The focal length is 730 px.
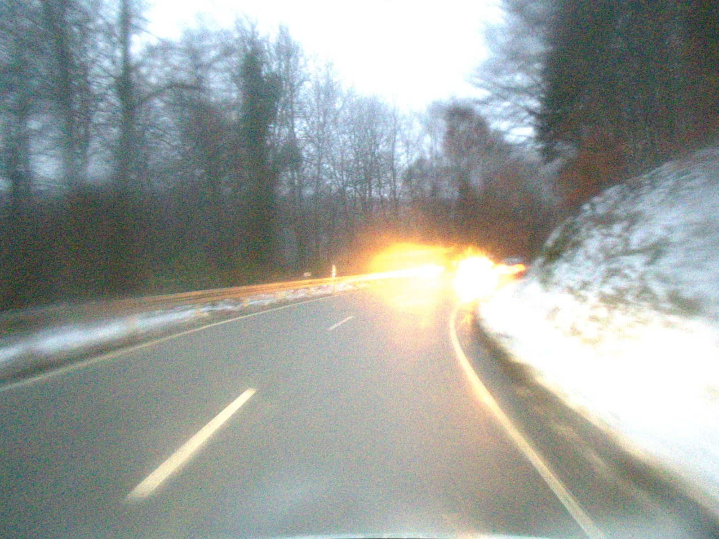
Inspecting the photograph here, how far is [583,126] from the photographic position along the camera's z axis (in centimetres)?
2125

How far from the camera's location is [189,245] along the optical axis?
30.9m

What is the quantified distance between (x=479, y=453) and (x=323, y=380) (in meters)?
4.18

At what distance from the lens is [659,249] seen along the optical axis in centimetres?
1149

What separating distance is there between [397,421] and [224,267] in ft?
81.9

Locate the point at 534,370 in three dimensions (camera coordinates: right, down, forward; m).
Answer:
(2.37, 1.30, 9.72)

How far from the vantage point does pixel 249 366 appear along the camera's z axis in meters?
10.7

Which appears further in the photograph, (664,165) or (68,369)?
(664,165)

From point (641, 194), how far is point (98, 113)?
1630 cm

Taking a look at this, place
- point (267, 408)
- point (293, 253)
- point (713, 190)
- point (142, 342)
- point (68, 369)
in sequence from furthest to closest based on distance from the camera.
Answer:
point (293, 253) → point (142, 342) → point (713, 190) → point (68, 369) → point (267, 408)

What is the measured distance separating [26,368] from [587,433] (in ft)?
24.7

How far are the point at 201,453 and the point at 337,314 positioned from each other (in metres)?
15.0

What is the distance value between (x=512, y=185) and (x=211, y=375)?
69699mm

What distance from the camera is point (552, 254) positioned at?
23620mm

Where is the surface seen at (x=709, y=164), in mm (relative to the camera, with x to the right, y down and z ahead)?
(5594, -1603, 11392)

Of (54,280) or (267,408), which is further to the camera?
(54,280)

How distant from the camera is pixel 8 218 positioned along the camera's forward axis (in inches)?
655

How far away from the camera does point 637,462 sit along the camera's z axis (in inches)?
212

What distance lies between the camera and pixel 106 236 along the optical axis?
22715 mm

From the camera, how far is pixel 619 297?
12657mm

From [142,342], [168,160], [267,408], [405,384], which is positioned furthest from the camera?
[168,160]

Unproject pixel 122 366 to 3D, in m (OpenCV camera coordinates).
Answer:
(-3.36, 1.31, 10.42)

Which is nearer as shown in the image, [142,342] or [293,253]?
[142,342]
